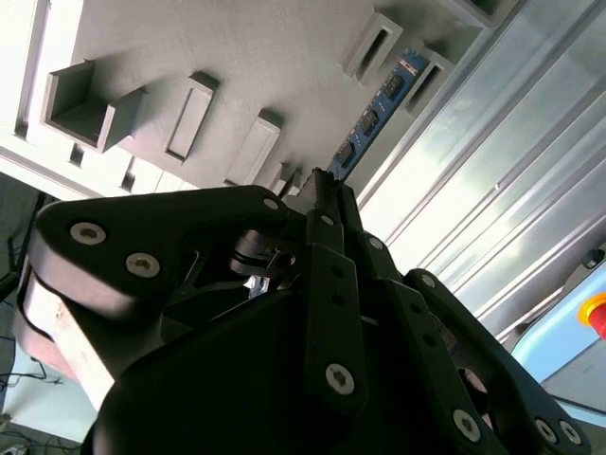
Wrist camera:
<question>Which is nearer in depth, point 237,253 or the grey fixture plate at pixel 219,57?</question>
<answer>point 237,253</answer>
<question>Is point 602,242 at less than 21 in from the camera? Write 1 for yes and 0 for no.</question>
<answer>1</answer>
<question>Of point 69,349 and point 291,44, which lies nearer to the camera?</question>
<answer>point 69,349</answer>
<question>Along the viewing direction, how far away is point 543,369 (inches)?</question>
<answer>12.5 in</answer>
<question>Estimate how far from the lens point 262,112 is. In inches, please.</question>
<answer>9.7 in</answer>
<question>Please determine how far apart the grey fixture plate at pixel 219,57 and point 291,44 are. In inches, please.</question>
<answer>1.8 in</answer>
